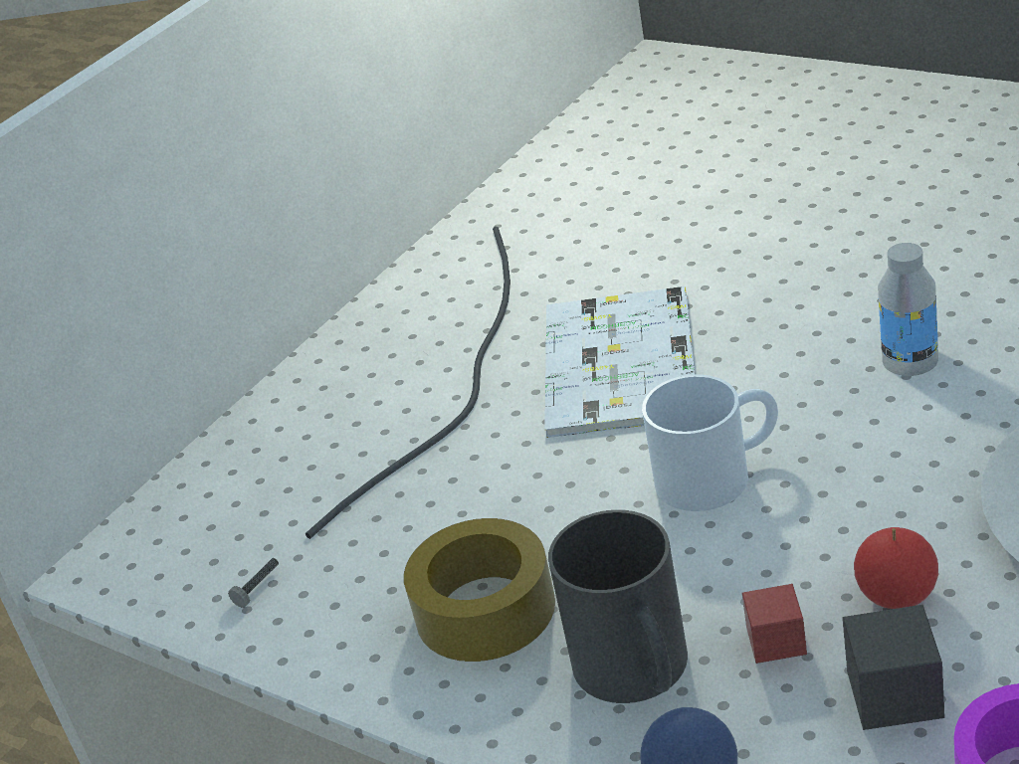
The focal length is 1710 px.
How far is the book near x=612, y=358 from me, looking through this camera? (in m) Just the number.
1.6

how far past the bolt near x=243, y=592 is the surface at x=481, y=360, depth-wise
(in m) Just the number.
0.2

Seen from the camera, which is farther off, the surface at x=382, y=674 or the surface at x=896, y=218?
surface at x=896, y=218

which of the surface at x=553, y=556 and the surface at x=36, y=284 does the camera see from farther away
surface at x=36, y=284

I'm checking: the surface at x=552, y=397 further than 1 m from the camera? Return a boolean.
true

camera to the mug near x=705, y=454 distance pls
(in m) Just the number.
1.4

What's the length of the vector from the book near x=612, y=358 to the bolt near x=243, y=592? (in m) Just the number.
0.4

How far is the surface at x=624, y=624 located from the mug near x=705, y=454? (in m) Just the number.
0.2

